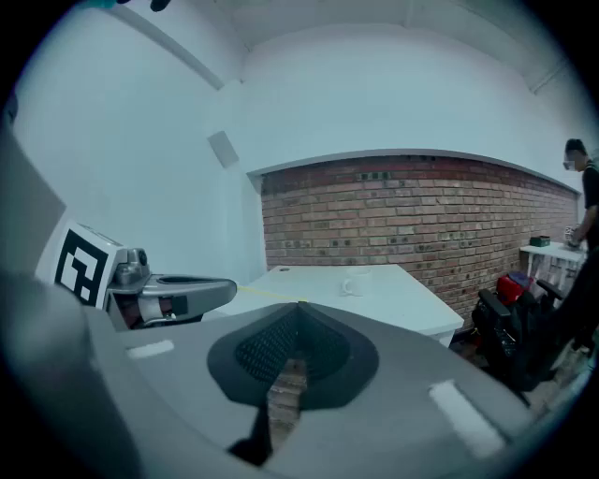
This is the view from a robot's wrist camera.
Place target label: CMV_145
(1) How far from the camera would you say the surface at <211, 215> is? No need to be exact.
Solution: approximately 78 centimeters
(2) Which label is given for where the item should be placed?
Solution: CMV_145
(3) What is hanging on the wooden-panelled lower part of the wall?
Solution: That part is brick, not wood panelling.
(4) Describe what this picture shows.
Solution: A gripper's wide-angle view of a white table with a white mug on it, in a room with a brick and white wall, a black chair and a person standing at the right.
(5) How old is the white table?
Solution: Can't tell from the photo.
